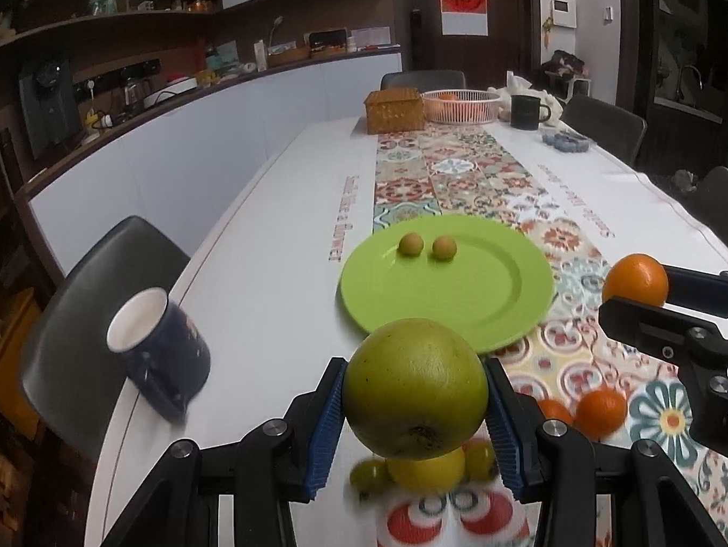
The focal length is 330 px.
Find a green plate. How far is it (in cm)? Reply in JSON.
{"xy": [471, 304], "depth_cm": 32.1}
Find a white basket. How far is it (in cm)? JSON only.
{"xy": [460, 108], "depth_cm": 84.6}
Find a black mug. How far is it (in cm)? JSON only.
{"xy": [527, 113], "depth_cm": 80.0}
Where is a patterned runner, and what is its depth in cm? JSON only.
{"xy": [455, 175], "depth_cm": 57.8}
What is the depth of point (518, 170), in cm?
59.2
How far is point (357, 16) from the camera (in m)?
1.563
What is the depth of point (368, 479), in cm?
18.1
